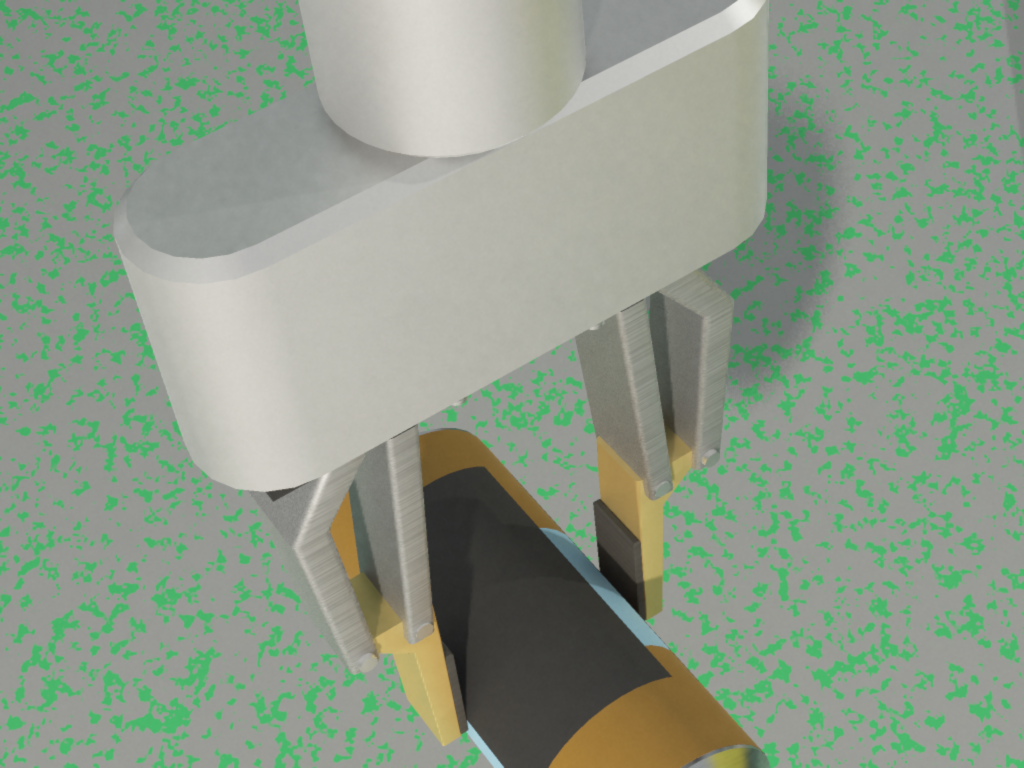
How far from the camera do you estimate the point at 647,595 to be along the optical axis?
1.577 feet

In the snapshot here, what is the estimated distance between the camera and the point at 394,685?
618 mm

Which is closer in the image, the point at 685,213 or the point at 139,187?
the point at 139,187

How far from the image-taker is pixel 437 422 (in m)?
0.66

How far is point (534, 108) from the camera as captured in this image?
0.33m

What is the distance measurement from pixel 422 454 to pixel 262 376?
0.16 m

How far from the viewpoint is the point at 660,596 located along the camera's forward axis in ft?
1.59

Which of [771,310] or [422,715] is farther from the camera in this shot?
[771,310]

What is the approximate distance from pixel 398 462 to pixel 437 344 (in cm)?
3.7

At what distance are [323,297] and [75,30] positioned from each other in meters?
0.45

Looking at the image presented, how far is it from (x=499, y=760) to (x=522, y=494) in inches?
2.94

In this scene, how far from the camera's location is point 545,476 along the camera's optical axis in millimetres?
652

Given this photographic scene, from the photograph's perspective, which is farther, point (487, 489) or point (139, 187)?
point (487, 489)

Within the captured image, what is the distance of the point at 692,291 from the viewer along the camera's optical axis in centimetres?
40.9

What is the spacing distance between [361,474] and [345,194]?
9.3 cm

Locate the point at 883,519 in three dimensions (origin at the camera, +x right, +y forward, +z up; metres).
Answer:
(0.129, 0.646, -0.047)

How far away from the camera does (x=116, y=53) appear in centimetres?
73.2

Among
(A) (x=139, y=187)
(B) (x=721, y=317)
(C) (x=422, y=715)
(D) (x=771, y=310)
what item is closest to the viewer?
(A) (x=139, y=187)

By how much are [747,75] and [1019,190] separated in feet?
1.22

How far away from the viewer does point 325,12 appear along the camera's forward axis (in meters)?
0.31

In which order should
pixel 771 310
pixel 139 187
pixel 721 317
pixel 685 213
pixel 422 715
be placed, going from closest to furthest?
1. pixel 139 187
2. pixel 685 213
3. pixel 721 317
4. pixel 422 715
5. pixel 771 310

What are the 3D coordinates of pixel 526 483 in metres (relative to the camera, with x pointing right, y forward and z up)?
(0.005, 0.651, -0.035)

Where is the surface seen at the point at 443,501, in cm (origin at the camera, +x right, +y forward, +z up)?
(-1.8, 48.7, -3.1)
